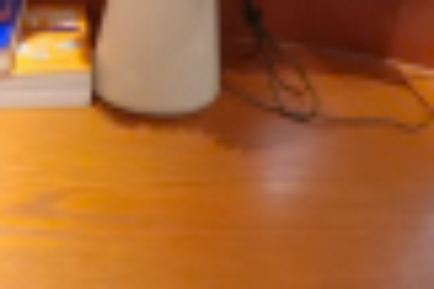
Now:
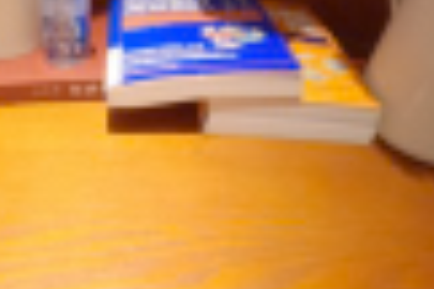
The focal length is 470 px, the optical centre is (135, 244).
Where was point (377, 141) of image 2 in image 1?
[96, 101]
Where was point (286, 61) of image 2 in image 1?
[1, 45]
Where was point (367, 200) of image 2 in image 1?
[57, 146]
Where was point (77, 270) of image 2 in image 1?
out of view
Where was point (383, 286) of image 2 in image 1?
[34, 206]
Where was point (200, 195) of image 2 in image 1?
out of view
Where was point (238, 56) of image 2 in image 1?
out of view
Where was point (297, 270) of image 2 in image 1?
out of view
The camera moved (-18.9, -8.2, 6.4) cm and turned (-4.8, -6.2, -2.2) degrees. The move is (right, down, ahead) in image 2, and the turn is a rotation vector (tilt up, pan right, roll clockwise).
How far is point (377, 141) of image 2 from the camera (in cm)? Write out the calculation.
Same point in image 1: (96, 101)
Lens distortion: too large to triangulate
Depth ≈ 36.0 cm
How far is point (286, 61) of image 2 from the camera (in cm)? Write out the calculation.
Same point in image 1: (1, 45)
Lens distortion: too large to triangulate
Depth ≈ 32.0 cm
